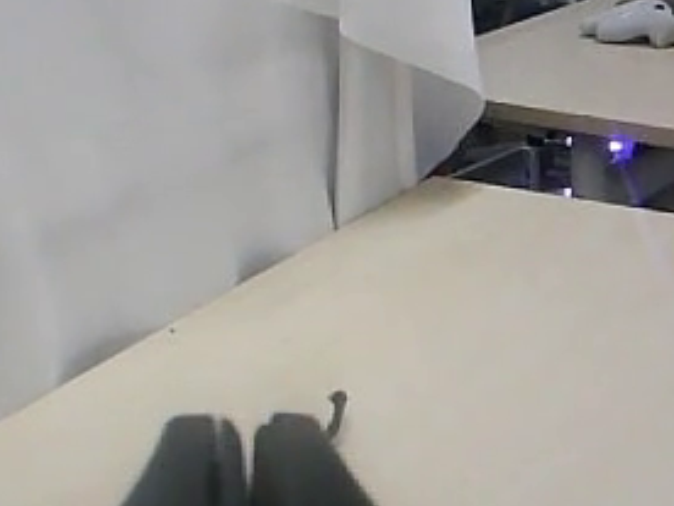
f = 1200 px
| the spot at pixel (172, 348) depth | 97.9 cm |
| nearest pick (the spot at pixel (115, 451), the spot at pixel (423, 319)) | the spot at pixel (115, 451) |
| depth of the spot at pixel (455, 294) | 104.9 cm |
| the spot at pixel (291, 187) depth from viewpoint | 115.7 cm |
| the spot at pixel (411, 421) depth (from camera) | 85.2 cm |
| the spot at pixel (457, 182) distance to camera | 133.3 cm |
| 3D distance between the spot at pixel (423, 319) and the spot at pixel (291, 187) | 22.2 cm |
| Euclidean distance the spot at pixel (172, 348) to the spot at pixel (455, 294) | 25.1 cm |
